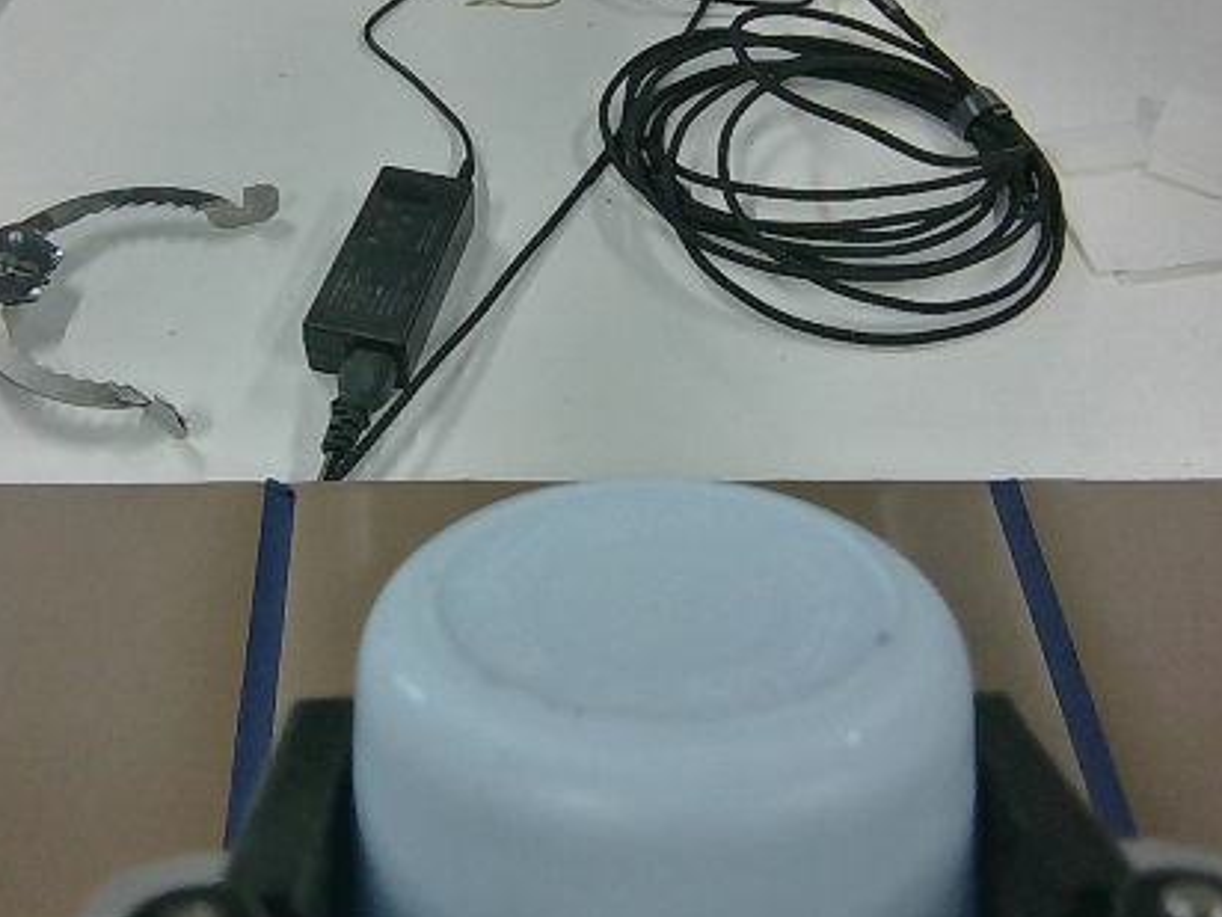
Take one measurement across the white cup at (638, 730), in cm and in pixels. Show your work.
Actual size ≈ 5.5 cm
Edge pixels: (357, 730), (971, 730)
Size in the image = 971 − 357 = 614 px
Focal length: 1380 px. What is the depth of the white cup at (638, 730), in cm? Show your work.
Distance from the camera = focal length × actual size ÷ size in the image = 1380 × 5.5 ÷ 614 = 12.4 cm
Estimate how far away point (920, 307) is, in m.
0.62
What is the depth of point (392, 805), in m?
0.12
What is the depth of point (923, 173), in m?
0.68
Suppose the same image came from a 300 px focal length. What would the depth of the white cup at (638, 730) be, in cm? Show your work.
Distance from the camera = focal length × actual size ÷ size in the image = 300 × 5.5 ÷ 614 = 2.7 cm
